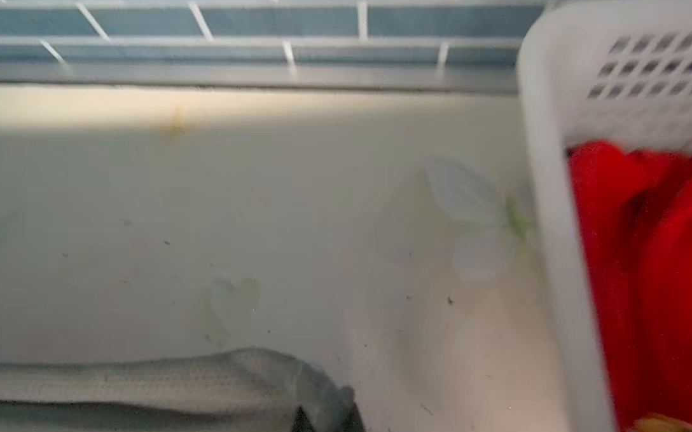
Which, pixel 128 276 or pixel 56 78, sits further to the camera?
pixel 56 78

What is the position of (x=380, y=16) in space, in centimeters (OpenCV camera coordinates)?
(2.5, -13.8, 30.7)

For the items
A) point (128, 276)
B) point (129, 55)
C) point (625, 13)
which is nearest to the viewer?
point (625, 13)

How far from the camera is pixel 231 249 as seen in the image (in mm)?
290

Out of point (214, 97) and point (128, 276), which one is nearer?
point (128, 276)

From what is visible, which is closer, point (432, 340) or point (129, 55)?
point (432, 340)

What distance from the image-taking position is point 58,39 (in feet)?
1.148

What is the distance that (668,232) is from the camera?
0.827ft

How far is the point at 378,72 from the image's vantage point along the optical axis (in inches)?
13.26

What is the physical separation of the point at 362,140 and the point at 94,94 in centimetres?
22.5

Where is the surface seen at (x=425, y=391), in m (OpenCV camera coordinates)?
(0.044, 0.093, 0.259)

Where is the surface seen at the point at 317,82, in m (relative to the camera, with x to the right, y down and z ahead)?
(-0.023, -0.100, 0.332)

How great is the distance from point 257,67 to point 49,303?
22.0cm

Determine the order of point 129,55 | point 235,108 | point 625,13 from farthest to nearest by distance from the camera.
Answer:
point 129,55 > point 235,108 > point 625,13

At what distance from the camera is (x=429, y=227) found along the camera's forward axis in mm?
289

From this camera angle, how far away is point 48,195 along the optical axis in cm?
30.9

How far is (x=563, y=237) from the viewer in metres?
0.176

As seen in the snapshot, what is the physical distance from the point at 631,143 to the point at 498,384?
16.2cm

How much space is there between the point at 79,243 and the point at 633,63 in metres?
0.354

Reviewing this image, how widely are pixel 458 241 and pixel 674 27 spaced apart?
0.496 feet

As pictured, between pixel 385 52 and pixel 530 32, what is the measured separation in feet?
0.511

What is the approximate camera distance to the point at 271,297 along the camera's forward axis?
0.915ft

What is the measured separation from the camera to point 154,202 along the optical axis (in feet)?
0.997
